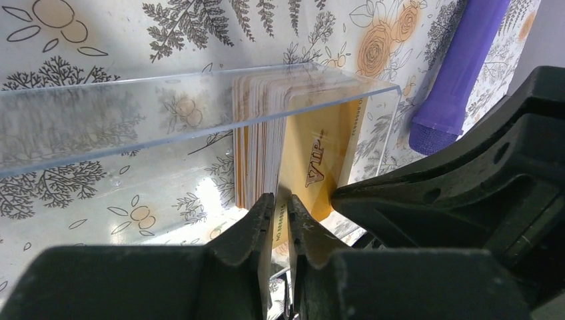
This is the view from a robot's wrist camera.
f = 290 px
What depth would a depth sensor at the camera report for the spot at pixel 404,156? Tell me briefly.

Estimated at 34.3 centimetres.

How far away does the spot at pixel 241,21 sit from the point where this was shot? Tell me briefly.

Close to 14.2 centimetres.

Distance of the spot at pixel 241,21 relative to the spot at pixel 487,30? Tell me briefly.

Around 24.3 centimetres.

Tell me the distance between the spot at pixel 548,50 and the spot at pixel 186,176. Answer in a sentence.

They're about 59.6 centimetres apart.

Depth of the spot at pixel 548,50 from the viewer? Tell me briefly.

Approximately 45.8 centimetres.

